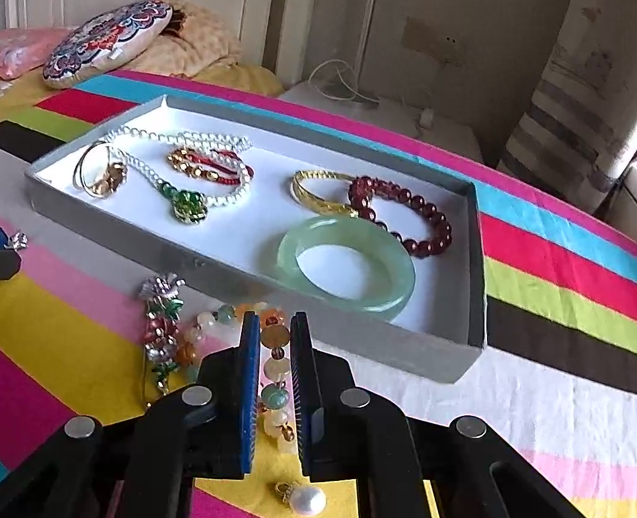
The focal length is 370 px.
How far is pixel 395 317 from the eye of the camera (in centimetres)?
20.7

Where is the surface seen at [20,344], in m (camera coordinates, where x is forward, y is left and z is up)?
(0.140, 0.147, -0.047)

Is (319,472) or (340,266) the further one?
(340,266)

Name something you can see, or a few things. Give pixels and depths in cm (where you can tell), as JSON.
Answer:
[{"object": "loose pearl pendant", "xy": [306, 498], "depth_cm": 12.0}, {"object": "multicoloured bead bracelet", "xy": [273, 379]}, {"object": "flower brooch", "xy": [161, 318], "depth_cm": 16.6}]

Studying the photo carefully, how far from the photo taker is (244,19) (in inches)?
36.36

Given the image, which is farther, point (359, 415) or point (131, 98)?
point (131, 98)

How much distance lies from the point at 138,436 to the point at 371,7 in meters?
0.993

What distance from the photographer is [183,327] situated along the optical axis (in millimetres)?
168

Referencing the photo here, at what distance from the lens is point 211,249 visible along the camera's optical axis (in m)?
0.217

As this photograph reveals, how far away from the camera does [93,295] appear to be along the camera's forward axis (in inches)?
6.90

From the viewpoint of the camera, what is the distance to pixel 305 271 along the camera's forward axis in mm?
218

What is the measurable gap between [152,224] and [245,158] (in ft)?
0.357

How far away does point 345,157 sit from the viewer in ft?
0.989

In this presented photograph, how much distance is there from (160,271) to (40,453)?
148 mm

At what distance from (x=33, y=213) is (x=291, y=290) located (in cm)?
19.6

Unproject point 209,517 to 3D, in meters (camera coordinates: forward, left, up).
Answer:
(0.114, 0.038, -0.100)

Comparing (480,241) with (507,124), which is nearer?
(480,241)

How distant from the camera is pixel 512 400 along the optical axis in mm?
180
